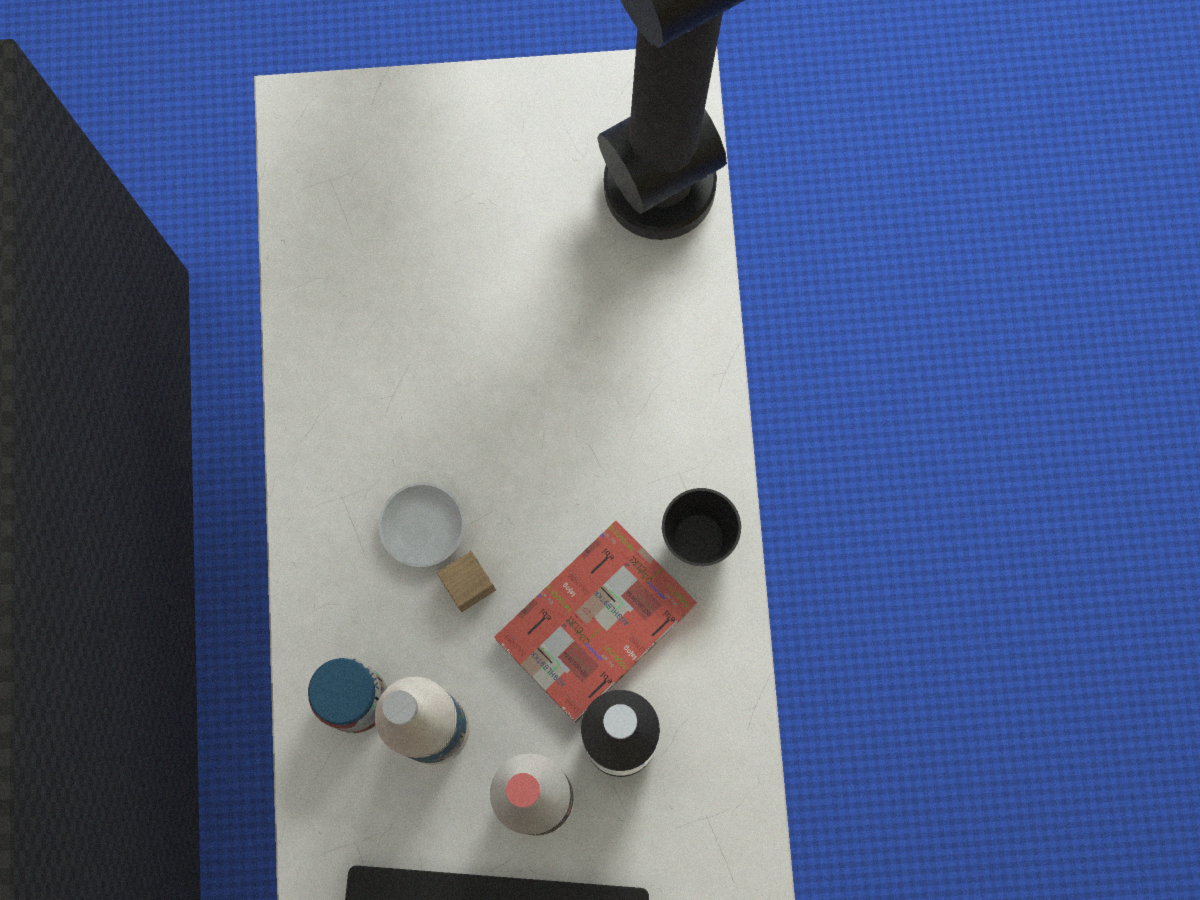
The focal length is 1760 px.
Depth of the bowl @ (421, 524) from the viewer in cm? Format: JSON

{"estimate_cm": 192}

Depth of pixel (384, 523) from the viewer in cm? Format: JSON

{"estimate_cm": 191}

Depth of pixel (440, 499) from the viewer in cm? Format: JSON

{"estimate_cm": 193}

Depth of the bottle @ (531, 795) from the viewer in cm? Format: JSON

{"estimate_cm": 157}

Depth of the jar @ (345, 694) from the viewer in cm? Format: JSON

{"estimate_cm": 179}

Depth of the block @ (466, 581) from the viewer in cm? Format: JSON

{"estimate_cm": 187}

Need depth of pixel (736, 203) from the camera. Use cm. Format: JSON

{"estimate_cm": 274}

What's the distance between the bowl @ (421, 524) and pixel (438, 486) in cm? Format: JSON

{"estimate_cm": 5}

